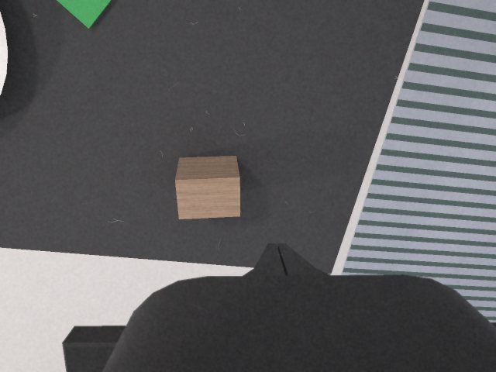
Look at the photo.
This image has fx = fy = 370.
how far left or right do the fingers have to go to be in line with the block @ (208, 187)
About 3.4cm to the left, I think.
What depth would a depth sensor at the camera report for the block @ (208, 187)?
It's 23.5cm away.
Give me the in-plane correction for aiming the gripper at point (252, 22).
It needs 0.6cm to the left and 9.6cm up.
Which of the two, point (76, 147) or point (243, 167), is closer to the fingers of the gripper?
Pretty sure it's point (243, 167).
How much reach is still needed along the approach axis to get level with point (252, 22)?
13.2cm.
